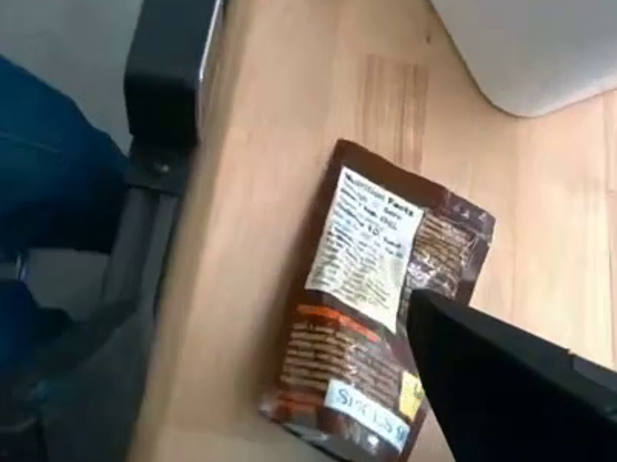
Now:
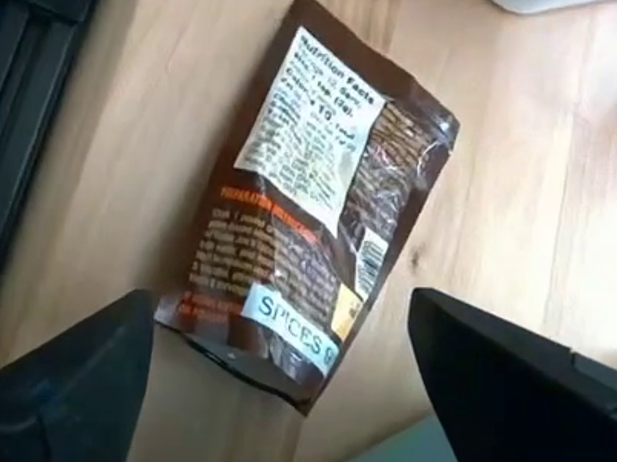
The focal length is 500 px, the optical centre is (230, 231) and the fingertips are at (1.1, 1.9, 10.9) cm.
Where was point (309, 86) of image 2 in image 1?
[357, 212]
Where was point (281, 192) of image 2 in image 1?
[344, 303]
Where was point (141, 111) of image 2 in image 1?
[229, 256]
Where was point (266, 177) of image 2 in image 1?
[330, 293]
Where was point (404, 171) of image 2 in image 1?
[449, 266]
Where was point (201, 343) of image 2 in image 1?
[297, 429]
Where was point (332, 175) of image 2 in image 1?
[385, 281]
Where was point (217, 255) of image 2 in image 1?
[300, 359]
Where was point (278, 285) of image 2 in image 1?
[350, 379]
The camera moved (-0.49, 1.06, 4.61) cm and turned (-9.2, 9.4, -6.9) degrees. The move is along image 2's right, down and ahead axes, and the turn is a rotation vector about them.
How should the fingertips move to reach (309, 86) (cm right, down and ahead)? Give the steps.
Match in image 1: (357, 212)
Lens distortion: small
Without the rotation = (357, 212) rotated by (9.2, -9.4, 6.9) degrees = (280, 143)
Disparity in y = 143 − 86 = 57 px
Pixels from centre = 143 − 231 = -88 px
Depth = (focal length × move down − pixels from centre × move ahead) / disparity = (500 × 1.06 − (-88) × 4.61) / 57 = (530 − (-405.68)) / 57 = 935.68 / 57 = 16.4 cm
Right of the camera = (x − centre x) × depth / focal length = (309 − 230) × 16.4 / 500 = 2.6 cm
Down from the camera = (y − centre y) × depth / focal length = (86 − 231) × 16.4 / 500 = -4.8 cm
Offset = (right, down, depth) − fingertips = (2.6, -4.8, 16.4) − (1.1, 1.9, 10.9) = (1.5, -6.7, 5.5) cm
Between the fingers? no
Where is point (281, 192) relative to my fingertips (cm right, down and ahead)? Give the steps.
Match in image 1: (344, 303)
Lens distortion: small
Without the rotation = (344, 303) rotated by (9.2, -9.4, 6.9) degrees = (255, 229)
Disparity in y = 229 − 192 = 37 px
Pixels from centre = 229 − 231 = -2 px
Depth = (focal length × move down − pixels from centre × move ahead) / disparity = (500 × 1.06 − (-2) × 4.61) / 37 = (530 − (-9.22)) / 37 = 539.22 / 37 = 14.6 cm
Right of the camera = (x − centre x) × depth / focal length = (281 − 230) × 14.6 / 500 = 1.5 cm
Down from the camera = (y − centre y) × depth / focal length = (192 − 231) × 14.6 / 500 = -1.1 cm
Offset = (right, down, depth) − fingertips = (1.5, -1.1, 14.6) − (1.1, 1.9, 10.9) = (0.4, -3.0, 3.7) cm
Between the fingers? no
